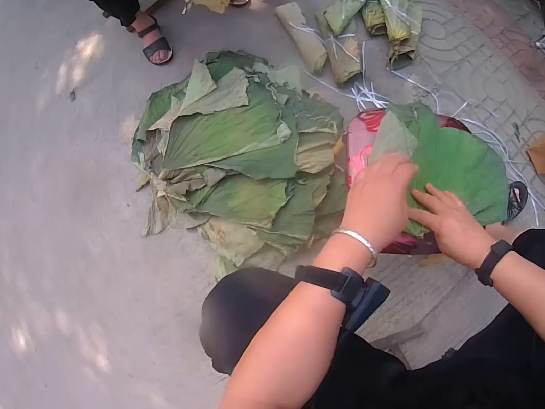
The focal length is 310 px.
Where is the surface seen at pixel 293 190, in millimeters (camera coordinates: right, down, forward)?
(50, -33, 735)

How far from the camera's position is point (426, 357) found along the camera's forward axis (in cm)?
72.2

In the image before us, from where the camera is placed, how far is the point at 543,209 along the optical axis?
71.5 centimetres

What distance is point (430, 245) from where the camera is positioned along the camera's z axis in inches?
19.27

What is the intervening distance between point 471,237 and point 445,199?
0.091 metres

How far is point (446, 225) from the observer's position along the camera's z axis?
1.359ft

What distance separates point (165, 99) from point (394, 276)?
84.7 centimetres

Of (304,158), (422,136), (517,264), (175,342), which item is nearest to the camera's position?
(517,264)

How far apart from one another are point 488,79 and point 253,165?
0.847m

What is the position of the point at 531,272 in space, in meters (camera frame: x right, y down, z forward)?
(0.344, 0.086, 0.308)

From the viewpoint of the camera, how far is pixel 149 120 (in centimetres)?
86.1

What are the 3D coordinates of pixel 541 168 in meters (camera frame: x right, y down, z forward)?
(0.826, -0.136, 0.706)

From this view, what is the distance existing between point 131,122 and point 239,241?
1.852ft

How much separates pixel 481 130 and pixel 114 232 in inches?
46.01

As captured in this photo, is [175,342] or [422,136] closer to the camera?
[422,136]

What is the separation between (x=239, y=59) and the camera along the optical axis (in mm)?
857

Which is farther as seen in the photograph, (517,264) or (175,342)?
(175,342)

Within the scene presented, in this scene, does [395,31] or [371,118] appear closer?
[371,118]

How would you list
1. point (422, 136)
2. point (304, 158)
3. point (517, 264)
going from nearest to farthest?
point (517, 264) < point (422, 136) < point (304, 158)

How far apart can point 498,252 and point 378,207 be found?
203mm

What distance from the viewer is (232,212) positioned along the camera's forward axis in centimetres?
73.9

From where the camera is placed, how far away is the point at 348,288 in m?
0.324

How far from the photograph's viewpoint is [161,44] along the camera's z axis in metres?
0.976
